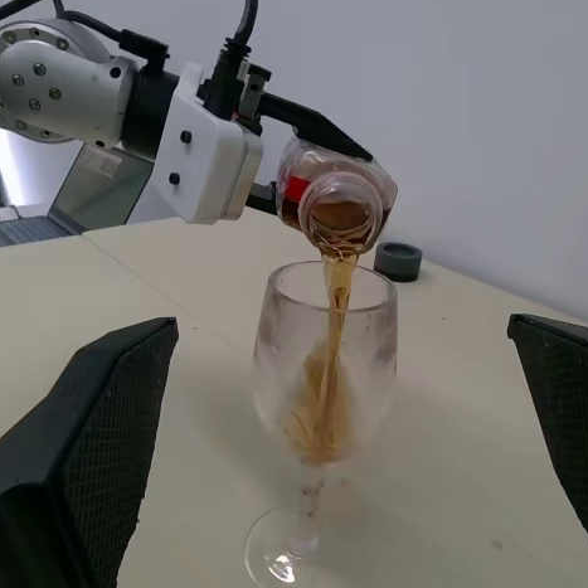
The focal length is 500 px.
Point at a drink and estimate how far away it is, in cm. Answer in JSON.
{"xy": [331, 360], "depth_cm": 21.8}
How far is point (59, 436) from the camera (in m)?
0.06
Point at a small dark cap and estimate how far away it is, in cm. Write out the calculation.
Position in the image: (397, 261)
Edge pixels: (374, 258), (420, 266)
Span in pixels = sqrt((420 - 374)**2 + (266 - 258)**2) = 47 px
Physical span ~ 6.0 cm
Depth = focal length * physical span / span in pixels = 500 * 6.0 / 47 = 63.8 cm
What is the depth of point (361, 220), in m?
0.23
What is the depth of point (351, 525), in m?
0.30
